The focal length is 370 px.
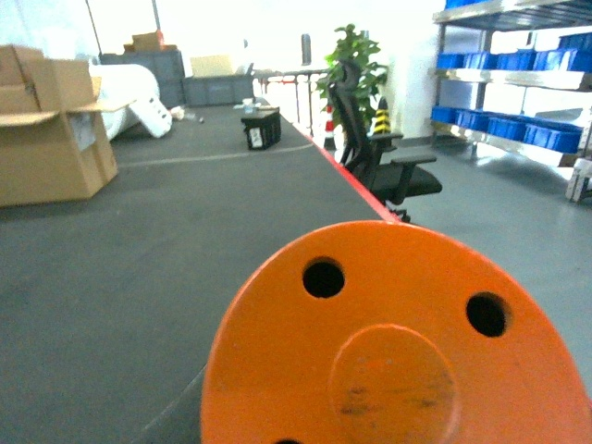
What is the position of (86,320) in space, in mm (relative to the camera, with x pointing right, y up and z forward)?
(-335, -140, 574)

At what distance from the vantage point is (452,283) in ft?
0.276

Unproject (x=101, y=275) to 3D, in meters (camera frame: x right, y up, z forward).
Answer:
(-0.376, -0.083, 0.694)

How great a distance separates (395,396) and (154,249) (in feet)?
2.547

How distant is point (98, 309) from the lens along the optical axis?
598 millimetres

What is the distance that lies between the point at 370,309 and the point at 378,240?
0.63 inches

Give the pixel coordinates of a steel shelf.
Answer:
(518,78)

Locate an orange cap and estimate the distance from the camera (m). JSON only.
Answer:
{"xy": [393, 343], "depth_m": 0.081}

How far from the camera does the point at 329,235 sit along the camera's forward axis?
0.088 meters

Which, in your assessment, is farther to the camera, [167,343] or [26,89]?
[26,89]

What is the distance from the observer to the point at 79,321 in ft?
1.880

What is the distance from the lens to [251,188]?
43.08 inches

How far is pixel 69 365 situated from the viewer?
489mm

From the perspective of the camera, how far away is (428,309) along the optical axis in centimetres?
8.3

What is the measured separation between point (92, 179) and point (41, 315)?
0.627 m

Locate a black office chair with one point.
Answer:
[379,153]

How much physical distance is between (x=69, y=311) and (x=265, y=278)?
0.642m

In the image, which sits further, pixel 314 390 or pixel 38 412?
pixel 38 412

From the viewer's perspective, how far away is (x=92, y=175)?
1.103 m
